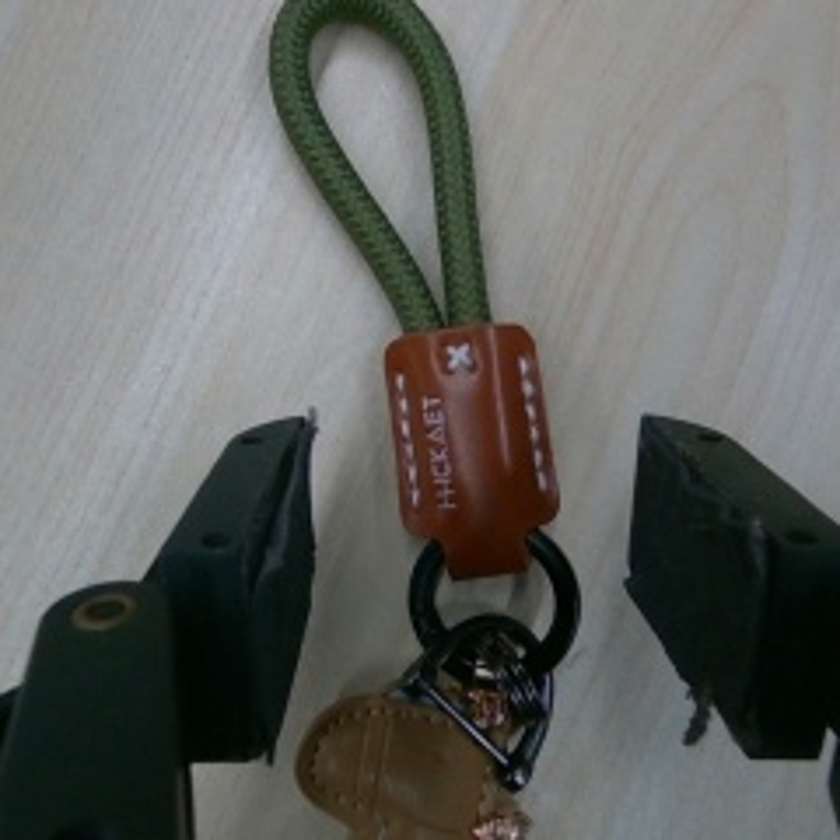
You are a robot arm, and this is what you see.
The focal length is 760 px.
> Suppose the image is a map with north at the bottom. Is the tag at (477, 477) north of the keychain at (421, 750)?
No
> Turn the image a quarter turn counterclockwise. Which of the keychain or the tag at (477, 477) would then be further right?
The keychain
